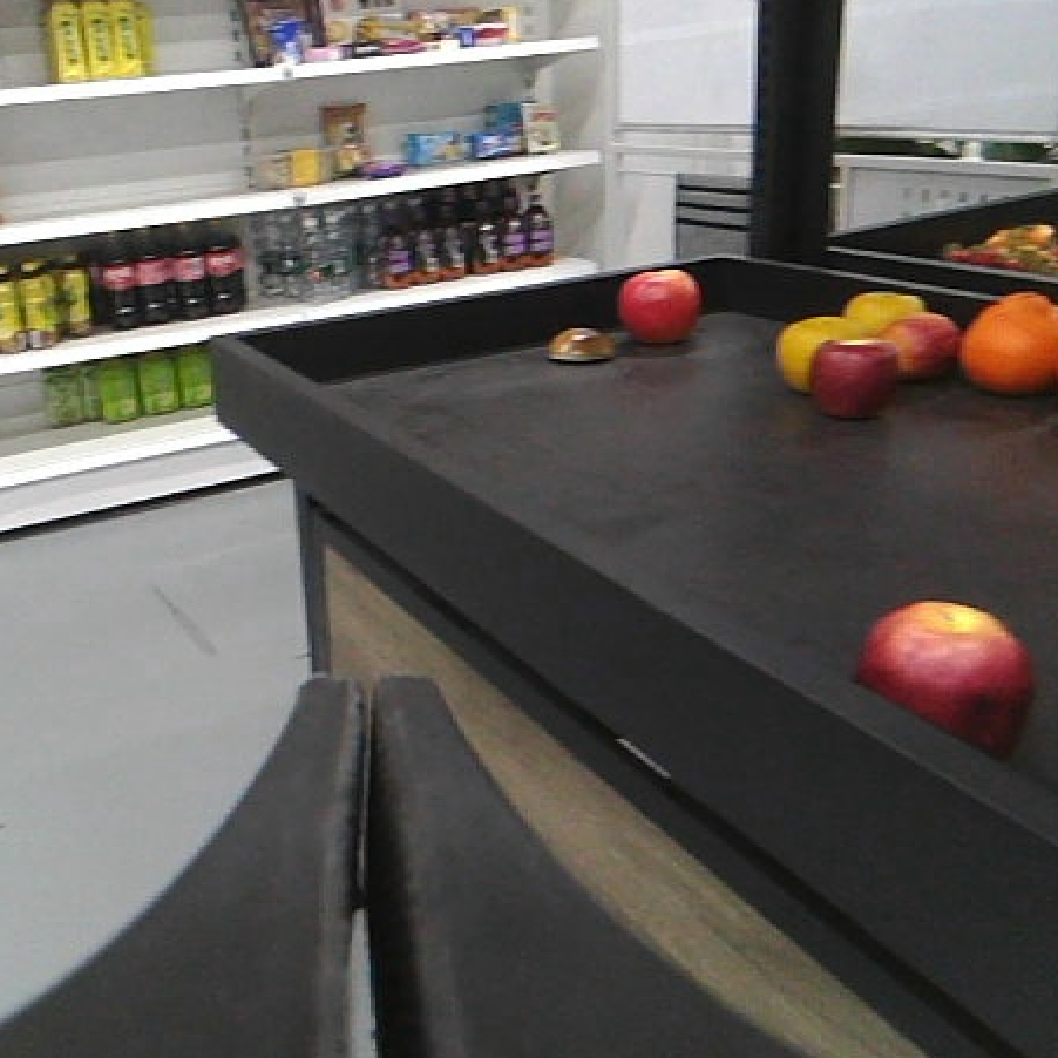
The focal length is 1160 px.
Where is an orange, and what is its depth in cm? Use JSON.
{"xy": [1014, 343], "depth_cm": 108.2}
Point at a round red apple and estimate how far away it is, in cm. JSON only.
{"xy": [941, 660], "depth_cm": 54.8}
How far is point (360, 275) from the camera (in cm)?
320.8
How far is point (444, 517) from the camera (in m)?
0.82
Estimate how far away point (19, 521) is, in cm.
280.3
